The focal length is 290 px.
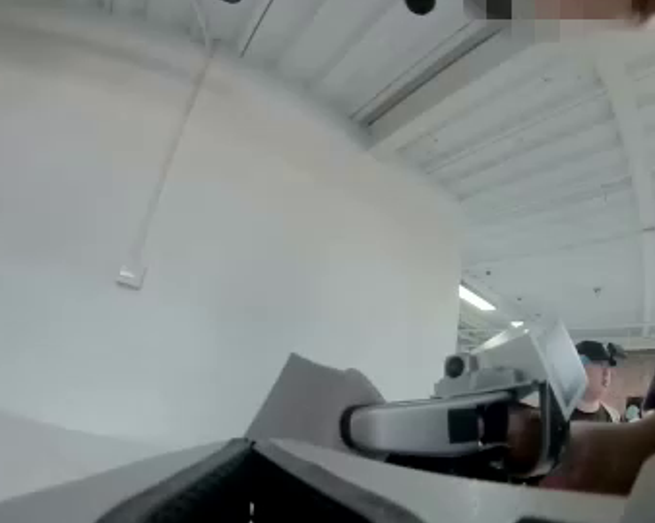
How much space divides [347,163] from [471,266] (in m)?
2.317

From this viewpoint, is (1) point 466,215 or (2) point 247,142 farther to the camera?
(1) point 466,215

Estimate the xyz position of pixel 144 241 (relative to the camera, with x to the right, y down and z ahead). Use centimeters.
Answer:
(-62.6, -8.7, 88.7)

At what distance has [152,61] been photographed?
101.2 cm

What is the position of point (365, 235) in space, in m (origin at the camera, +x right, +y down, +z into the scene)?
(0.194, -0.134, 1.542)

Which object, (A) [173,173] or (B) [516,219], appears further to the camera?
(B) [516,219]

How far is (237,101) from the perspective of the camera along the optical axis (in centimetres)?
122.3

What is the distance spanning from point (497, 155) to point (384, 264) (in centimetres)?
101.4

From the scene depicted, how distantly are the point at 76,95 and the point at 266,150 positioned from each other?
2.693 feet

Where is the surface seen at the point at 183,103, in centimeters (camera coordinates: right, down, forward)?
(-56.3, -68.4, 106.7)

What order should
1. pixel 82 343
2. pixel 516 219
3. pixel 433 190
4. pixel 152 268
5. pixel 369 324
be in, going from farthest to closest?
pixel 516 219 > pixel 433 190 > pixel 369 324 > pixel 152 268 > pixel 82 343

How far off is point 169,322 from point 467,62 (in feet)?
5.328

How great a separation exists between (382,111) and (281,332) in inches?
51.33

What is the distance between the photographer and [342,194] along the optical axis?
149.2cm

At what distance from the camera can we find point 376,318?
1498 millimetres

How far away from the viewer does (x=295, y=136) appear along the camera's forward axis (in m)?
1.383

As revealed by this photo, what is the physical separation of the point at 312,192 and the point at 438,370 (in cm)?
131.4

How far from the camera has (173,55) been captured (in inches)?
42.37

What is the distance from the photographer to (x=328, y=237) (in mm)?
1390

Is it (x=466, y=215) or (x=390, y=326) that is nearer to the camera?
(x=390, y=326)

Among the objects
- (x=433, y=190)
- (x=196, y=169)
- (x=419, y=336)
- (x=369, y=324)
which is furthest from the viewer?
(x=433, y=190)

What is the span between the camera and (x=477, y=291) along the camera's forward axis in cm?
340.4

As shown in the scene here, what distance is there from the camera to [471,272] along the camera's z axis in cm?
336.7
